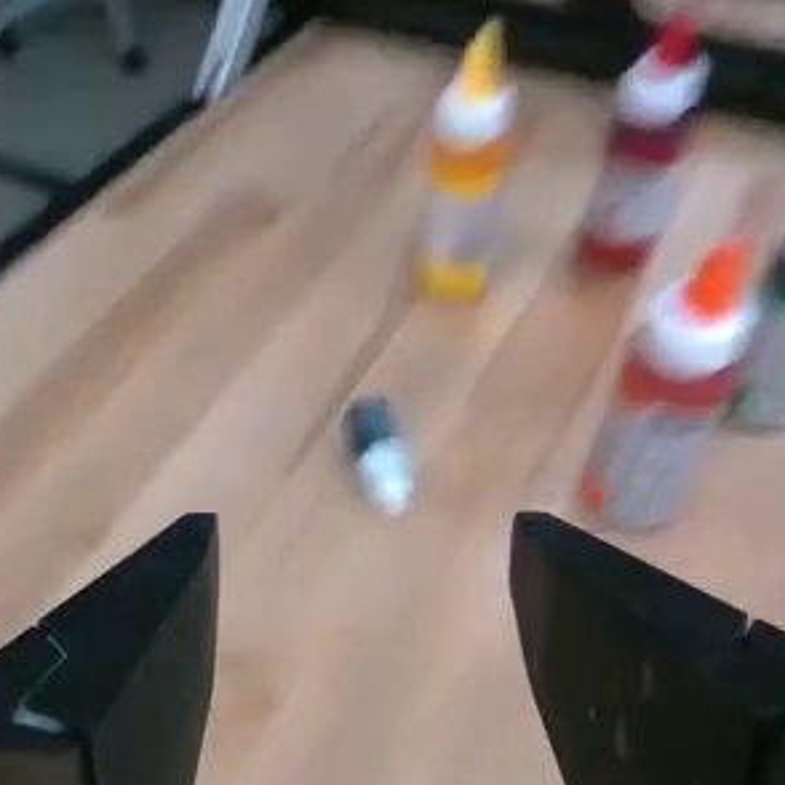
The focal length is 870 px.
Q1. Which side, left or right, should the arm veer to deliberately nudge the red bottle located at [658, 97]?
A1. Right

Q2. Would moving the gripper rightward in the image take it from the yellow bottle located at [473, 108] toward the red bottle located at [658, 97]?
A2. Yes

